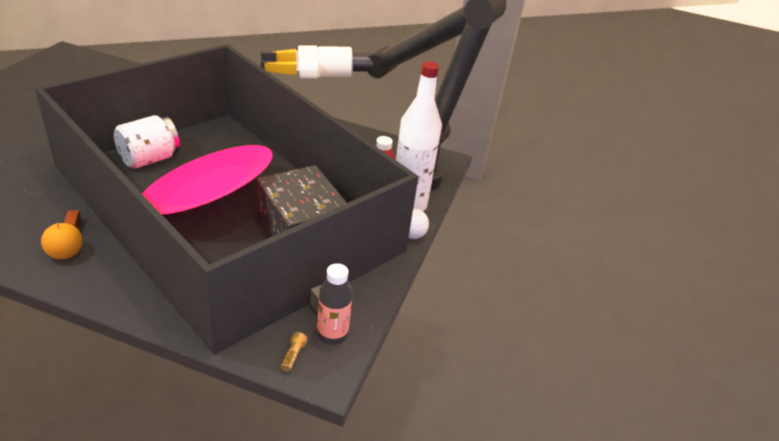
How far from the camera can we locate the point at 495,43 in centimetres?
236.5

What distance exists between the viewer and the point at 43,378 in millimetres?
1749

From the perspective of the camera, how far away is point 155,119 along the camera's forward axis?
1.279 meters

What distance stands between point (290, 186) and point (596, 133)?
2363 mm

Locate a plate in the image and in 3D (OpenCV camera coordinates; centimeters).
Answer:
(208, 178), at (-35.1, -8.1, 124.5)

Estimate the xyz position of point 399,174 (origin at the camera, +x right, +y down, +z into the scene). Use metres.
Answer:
(0.017, -0.080, 1.106)

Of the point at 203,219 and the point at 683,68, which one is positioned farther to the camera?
the point at 683,68

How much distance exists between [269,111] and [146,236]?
457mm

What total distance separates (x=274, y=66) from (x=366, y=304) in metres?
0.617

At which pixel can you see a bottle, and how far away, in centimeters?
[421, 134], 116.7 centimeters

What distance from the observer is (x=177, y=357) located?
96.5cm

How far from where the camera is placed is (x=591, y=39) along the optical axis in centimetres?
414.2

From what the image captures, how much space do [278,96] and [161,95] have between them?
10.10 inches

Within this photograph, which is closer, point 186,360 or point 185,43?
point 186,360

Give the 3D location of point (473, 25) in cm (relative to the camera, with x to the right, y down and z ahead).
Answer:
(14.4, -33.6, 110.5)

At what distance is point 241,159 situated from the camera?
4.175 feet

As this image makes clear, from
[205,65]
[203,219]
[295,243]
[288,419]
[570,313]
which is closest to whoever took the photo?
[295,243]

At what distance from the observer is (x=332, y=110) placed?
10.030 feet

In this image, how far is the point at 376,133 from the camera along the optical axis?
1.506 metres
